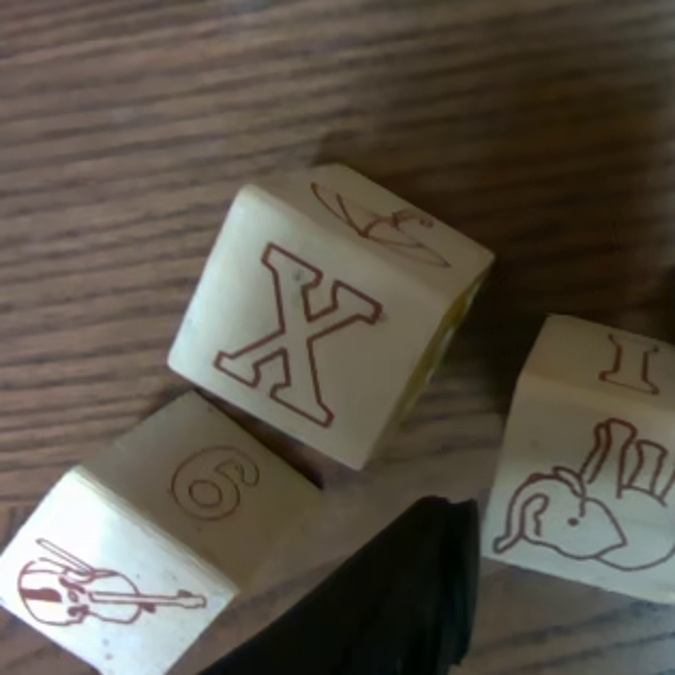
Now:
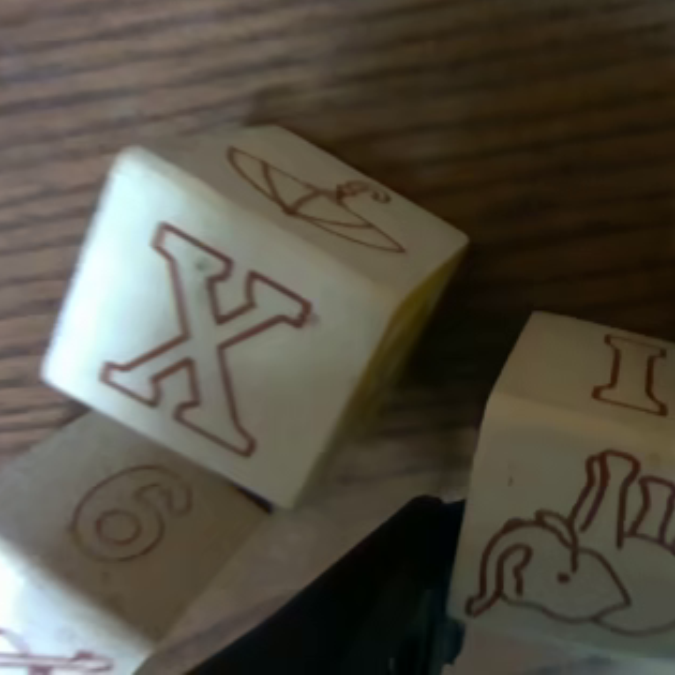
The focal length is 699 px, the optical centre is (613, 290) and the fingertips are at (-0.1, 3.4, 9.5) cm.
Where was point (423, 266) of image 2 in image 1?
[464, 278]
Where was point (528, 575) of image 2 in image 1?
[545, 519]
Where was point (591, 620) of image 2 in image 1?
[594, 557]
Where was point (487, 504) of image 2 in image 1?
[515, 461]
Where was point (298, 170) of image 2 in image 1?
[364, 201]
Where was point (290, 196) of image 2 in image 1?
[361, 221]
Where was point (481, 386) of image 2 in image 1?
[502, 378]
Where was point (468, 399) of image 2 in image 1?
[491, 389]
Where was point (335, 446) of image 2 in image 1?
[394, 420]
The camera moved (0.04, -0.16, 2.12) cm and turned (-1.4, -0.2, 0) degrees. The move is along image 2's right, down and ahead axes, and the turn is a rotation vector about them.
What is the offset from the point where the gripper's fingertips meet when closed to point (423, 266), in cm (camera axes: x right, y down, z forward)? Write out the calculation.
Same point in image 1: (464, 278)
Lens distortion: small
Corrected for the turn = (464, 278) rotated by (1.4, 0.2, 0) degrees = (466, 261)
Parallax in x = 466 - 423 = 43 px
Pixels from centre = 466 - 613 = -147 px
Depth = (focal length * move right - pixels from centre * move ahead) / parallax = (699 * 0.04 - (-147) * 2.12) / 43 = (27.96 - (-311.64)) / 43 = 339.6 / 43 = 7.9 cm
Right of the camera = (x - centre x) * depth / focal length = (423 - 613) * 7.9 / 699 = -2.1 cm
Down from the camera = (y - centre y) * depth / focal length = (266 - 290) * 7.9 / 699 = -0.3 cm
From the fingertips = (right, down, depth) - fingertips = (-2.1, -0.3, 7.9) - (-0.1, 3.4, 9.5) = (-2.0, -3.7, -1.6) cm
Would the fingertips close on that exact spot? no
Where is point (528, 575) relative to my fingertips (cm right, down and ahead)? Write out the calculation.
Same point in image 1: (545, 519)
Lens distortion: small
Corrected for the turn = (545, 519) rotated by (1.4, 0.2, 0) degrees = (548, 500)
Parallax in y = 500 - 575 = -75 px
Pixels from centre = 500 - 290 = 210 px
Depth = (focal length * move down - pixels from centre * move ahead) / parallax = (699 * (-0.16) - 210 * 2.12) / (-75) = (-111.84 - 445.2) / (-75) = -557.04 / (-75) = 7.4 cm
Right of the camera = (x - centre x) * depth / focal length = (528 - 613) * 7.4 / 699 = -0.9 cm
Down from the camera = (y - centre y) * depth / focal length = (575 - 290) * 7.4 / 699 = 3.0 cm
From the fingertips = (right, down, depth) - fingertips = (-0.9, 3.0, 7.4) - (-0.1, 3.4, 9.5) = (-0.8, -0.4, -2.1) cm
Would the fingertips close on that exact spot? maybe
